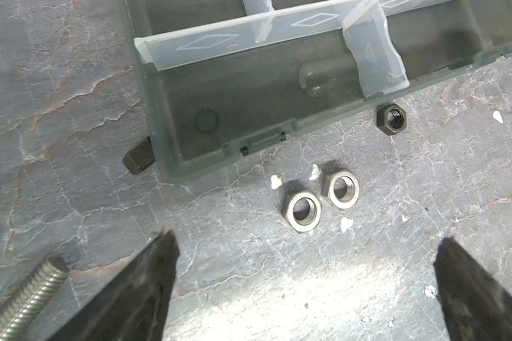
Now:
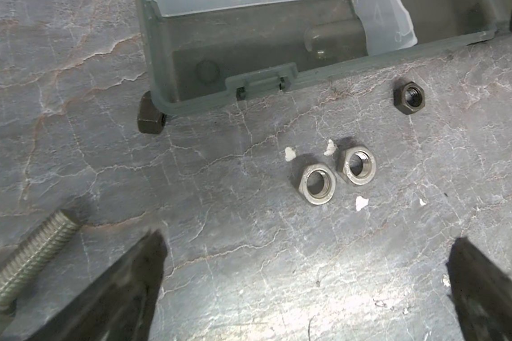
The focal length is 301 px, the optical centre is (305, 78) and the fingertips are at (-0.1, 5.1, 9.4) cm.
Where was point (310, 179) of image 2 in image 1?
[297, 206]
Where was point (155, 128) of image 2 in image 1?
[141, 167]
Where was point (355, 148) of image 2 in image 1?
[339, 172]
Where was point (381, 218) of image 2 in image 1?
[365, 237]
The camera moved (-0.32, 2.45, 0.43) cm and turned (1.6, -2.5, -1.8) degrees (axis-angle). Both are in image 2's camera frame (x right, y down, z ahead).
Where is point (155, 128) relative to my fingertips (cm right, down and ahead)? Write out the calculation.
In image 1: (141, 167)
Lens distortion: small
With the camera's turn undone = (141, 167) rotated by (-1.6, 2.5, 1.8) degrees = (154, 169)
Disparity in y = 169 - 128 = 41 px
Pixels from centre = 169 - 78 = 91 px
Depth = (focal length * move down - pixels from centre * move ahead) / disparity = (301 * 2.45 - 91 * 0.43) / 41 = (737.45 - 39.13) / 41 = 698.32 / 41 = 17.0 cm
Right of the camera = (x - centre x) * depth / focal length = (155 - 305) * 17.0 / 301 = -8.5 cm
Down from the camera = (y - centre y) * depth / focal length = (128 - 78) * 17.0 / 301 = 2.8 cm
Offset = (right, down, depth) - fingertips = (-8.5, 2.8, 17.0) - (-0.1, 5.1, 9.4) = (-8.4, -2.3, 7.6) cm
Between the fingers? no
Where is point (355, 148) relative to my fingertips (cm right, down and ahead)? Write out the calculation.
In image 1: (339, 172)
Lens distortion: small
With the camera's turn undone = (339, 172) rotated by (-1.6, 2.5, 1.8) degrees = (350, 183)
Disparity in y = 183 - 148 = 35 px
Pixels from centre = 183 - 78 = 105 px
Depth = (focal length * move down - pixels from centre * move ahead) / disparity = (301 * 2.45 - 105 * 0.43) / 35 = (737.45 - 45.15) / 35 = 692.3 / 35 = 19.8 cm
Right of the camera: about 3.2 cm
Down from the camera: about 4.3 cm
Offset = (right, down, depth) - fingertips = (3.2, 4.3, 19.8) - (-0.1, 5.1, 9.4) = (3.3, -0.8, 10.4) cm
Between the fingers? no
